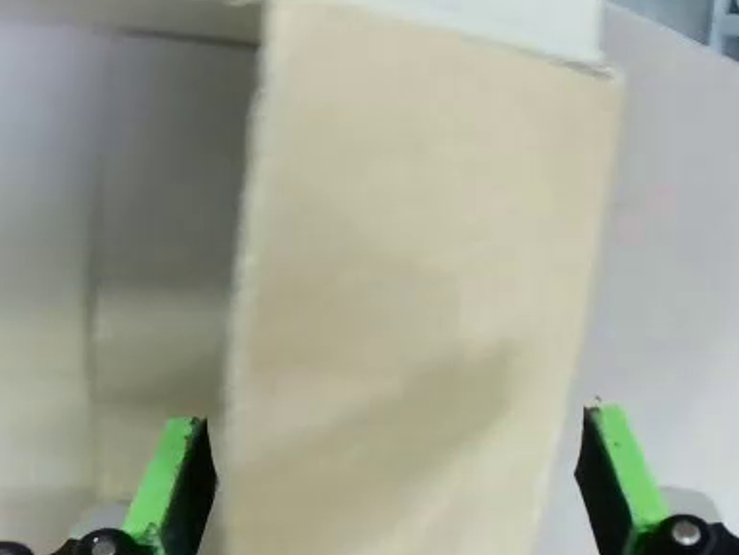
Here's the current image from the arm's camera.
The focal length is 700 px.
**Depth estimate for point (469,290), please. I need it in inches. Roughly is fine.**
approx. 6 inches

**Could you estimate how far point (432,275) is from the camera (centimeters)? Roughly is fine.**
approx. 14 centimeters

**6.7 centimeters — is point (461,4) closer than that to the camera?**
no

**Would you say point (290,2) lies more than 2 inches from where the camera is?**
yes

